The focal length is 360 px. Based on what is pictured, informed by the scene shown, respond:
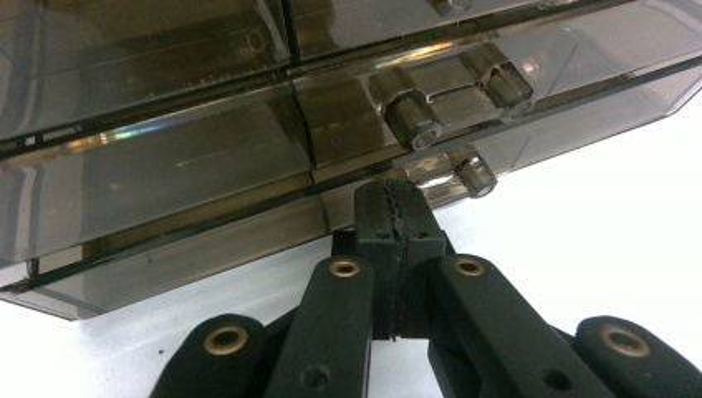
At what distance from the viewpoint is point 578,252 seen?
0.399 feet

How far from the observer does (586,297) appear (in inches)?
4.50

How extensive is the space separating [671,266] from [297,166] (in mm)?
128

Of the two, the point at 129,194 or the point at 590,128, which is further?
the point at 590,128

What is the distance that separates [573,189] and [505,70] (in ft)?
0.241

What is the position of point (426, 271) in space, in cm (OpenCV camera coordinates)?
(1.5, 1.4, 7.2)

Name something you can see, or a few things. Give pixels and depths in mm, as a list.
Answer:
- small latch (476,174): 101 mm

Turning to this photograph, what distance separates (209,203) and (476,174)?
2.76 inches

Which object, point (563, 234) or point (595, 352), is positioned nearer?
point (595, 352)

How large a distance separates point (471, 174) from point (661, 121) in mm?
110

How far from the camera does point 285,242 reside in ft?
0.366

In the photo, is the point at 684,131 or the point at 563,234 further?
the point at 684,131

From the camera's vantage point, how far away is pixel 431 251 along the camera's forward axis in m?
0.071

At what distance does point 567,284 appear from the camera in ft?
0.382

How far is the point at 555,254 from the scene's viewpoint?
0.122 metres

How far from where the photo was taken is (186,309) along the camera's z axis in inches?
4.45

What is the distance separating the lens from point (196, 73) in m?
0.061

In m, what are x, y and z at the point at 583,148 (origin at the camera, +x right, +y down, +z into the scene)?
(0.093, -0.020, 0.143)
